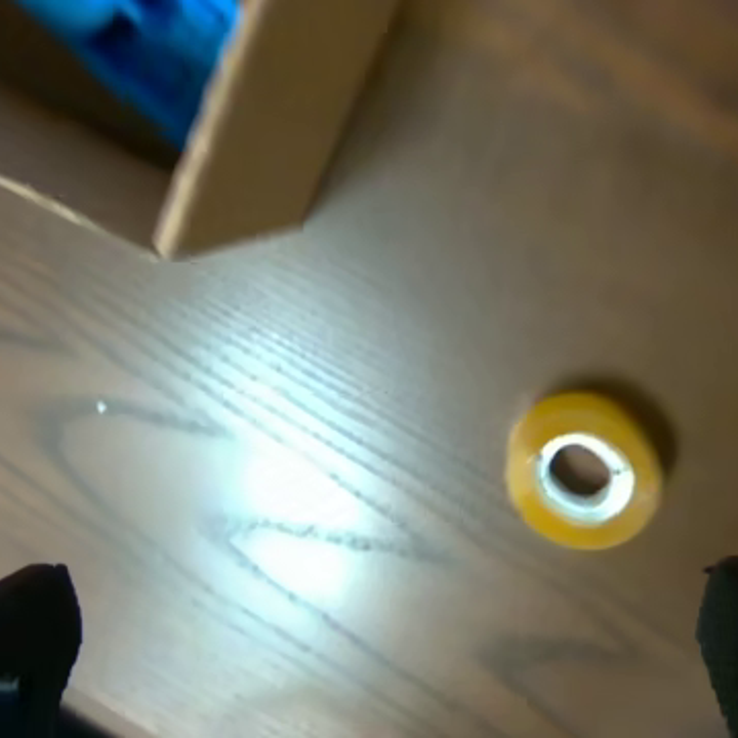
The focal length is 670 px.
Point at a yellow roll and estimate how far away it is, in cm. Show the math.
Location: (581, 521)
Edge pixels: (507, 471), (661, 471)
Size in pixels = 661 - 507 = 154 px
Actual size ≈ 5.6 cm
Depth = focal length * actual size / size in pixels = 670 * 5.6 / 154 = 24.4 cm
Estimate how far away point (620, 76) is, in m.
0.222
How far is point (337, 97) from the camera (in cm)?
21.4
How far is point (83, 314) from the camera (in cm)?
29.2
